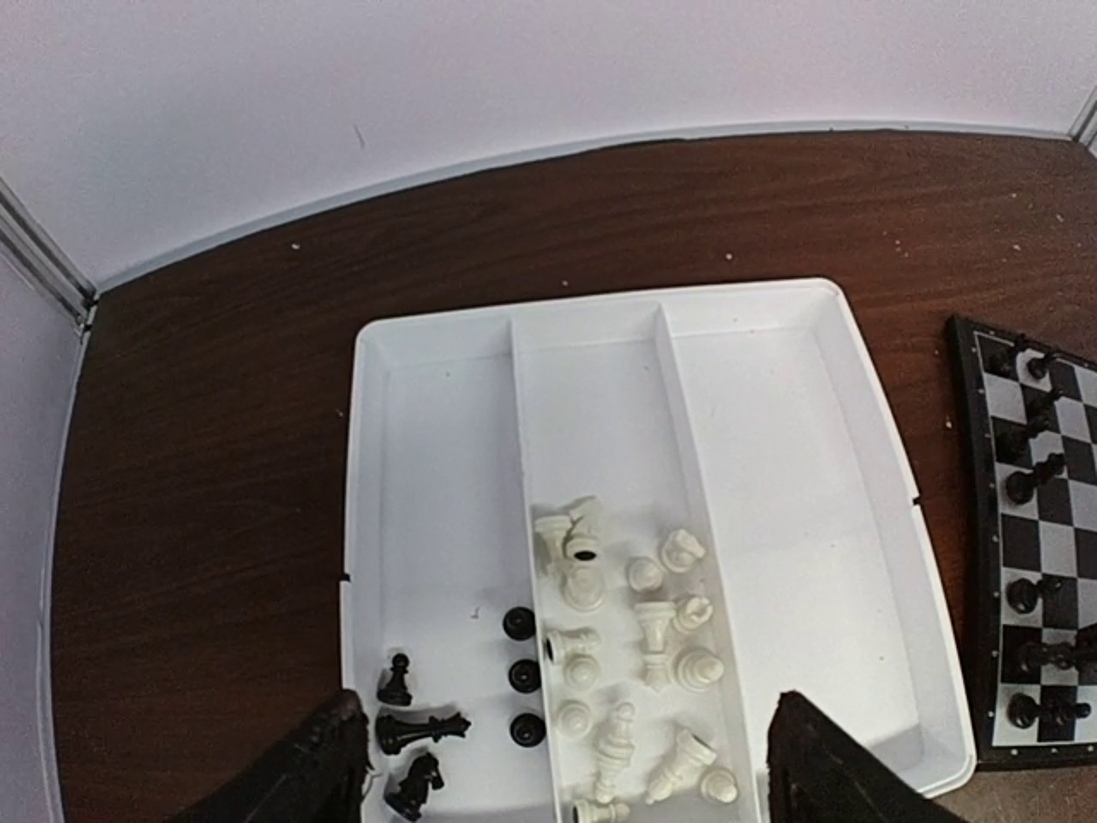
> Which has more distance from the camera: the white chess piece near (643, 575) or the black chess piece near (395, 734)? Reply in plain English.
The farther one is the white chess piece.
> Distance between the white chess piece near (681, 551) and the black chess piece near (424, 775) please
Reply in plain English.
Roughly 155 mm in a straight line.
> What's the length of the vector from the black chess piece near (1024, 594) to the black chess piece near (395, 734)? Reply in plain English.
That's roughly 322 mm.
